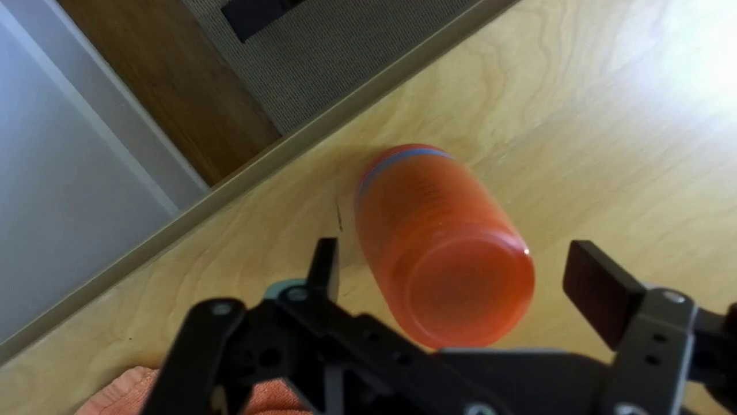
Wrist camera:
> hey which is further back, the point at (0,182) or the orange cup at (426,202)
The point at (0,182) is the farther one.
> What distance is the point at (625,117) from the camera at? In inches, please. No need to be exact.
10 inches, roughly.
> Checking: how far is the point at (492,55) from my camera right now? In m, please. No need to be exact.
Roughly 0.25 meters.
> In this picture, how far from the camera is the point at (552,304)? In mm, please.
Roughly 300 millimeters.
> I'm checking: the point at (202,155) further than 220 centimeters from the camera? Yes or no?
No.
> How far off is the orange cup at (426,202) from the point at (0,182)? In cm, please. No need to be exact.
approx 64 centimeters
